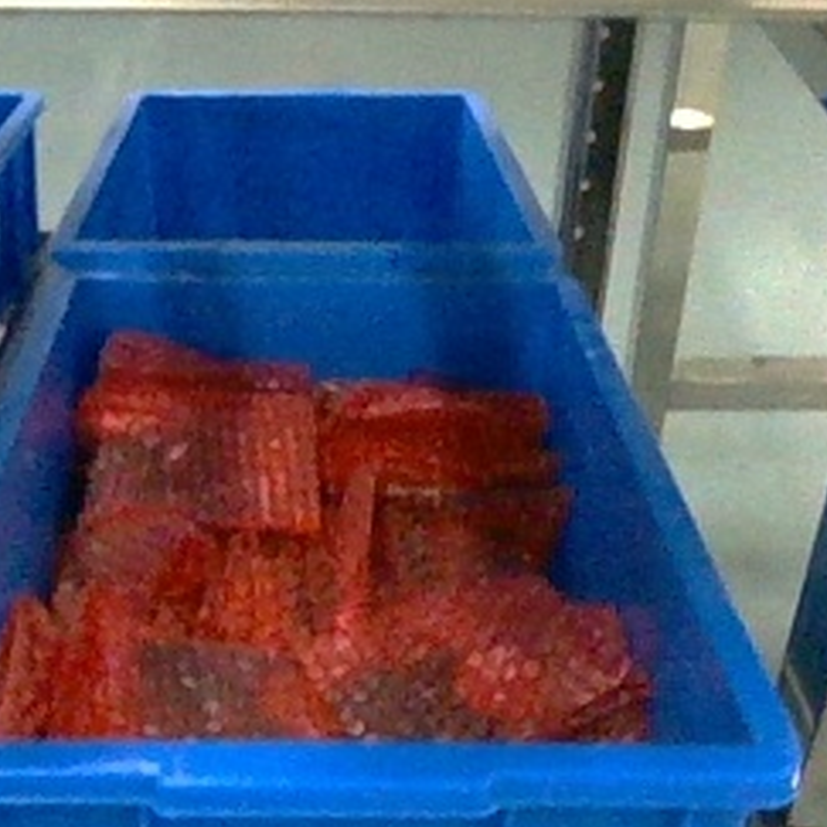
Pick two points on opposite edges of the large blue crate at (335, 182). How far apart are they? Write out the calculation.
Physical size: about 33.8 cm
Opposite edges: (83, 182), (525, 182)
Apparent size = 525 - 83 = 442 px
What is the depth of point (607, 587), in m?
0.731
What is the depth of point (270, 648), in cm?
67.7
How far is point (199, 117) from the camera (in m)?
1.320
